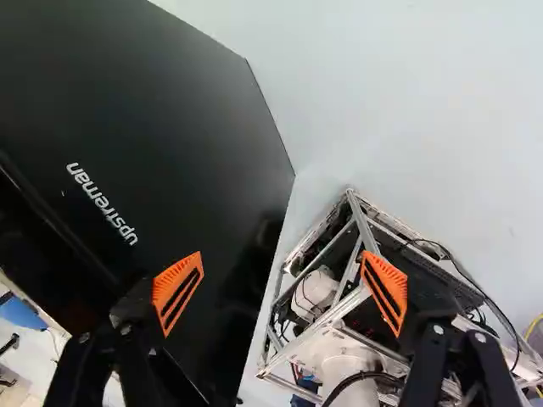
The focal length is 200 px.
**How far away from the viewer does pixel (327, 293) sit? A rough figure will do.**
In this image, the depth of pixel (327, 293) is roughly 58cm.

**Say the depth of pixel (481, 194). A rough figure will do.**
The camera is separated from pixel (481, 194) by 78cm.

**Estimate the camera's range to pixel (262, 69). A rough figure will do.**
The camera's distance to pixel (262, 69) comes out to 71cm.

